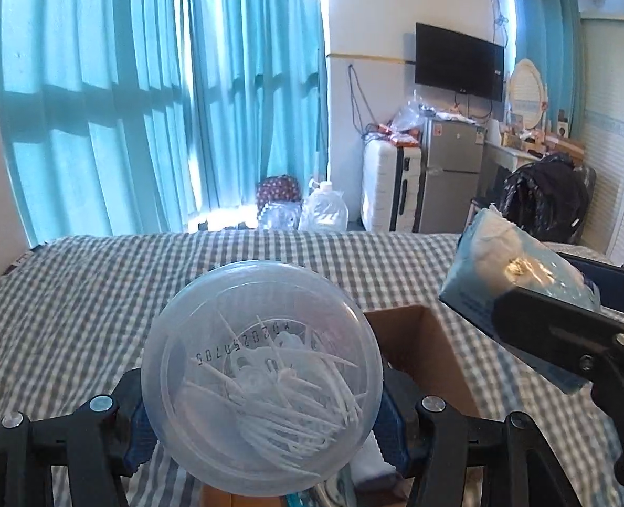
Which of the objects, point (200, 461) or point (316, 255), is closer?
point (200, 461)

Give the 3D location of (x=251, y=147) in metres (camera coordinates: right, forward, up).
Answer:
(-0.410, 2.144, 0.744)

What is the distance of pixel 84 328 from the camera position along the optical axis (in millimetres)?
379

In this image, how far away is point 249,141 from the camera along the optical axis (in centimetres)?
212.3

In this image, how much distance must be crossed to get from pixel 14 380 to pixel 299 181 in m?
2.168

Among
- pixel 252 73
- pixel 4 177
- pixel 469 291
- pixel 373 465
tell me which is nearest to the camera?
pixel 469 291

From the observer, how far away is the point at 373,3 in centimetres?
161.0

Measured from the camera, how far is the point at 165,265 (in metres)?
0.521

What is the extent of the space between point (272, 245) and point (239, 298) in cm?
47.4

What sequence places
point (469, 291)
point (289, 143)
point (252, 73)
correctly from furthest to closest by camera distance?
point (289, 143) → point (252, 73) → point (469, 291)

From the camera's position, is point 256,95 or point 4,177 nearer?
point 4,177

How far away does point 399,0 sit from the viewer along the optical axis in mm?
1588

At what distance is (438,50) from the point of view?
5.561ft

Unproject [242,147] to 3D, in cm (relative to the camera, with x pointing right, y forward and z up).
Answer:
(-46.5, 212.1, 74.0)

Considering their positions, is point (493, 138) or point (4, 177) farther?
point (493, 138)

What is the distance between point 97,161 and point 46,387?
905mm

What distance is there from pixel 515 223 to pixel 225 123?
5.993ft

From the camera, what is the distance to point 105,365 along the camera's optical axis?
33.6cm

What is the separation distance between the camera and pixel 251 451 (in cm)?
7.5

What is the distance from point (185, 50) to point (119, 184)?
118.9cm

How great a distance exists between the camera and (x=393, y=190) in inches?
70.87

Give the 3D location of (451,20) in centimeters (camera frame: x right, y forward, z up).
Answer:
(102.0, 163.4, 157.0)

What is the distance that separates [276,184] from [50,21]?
5.692 feet
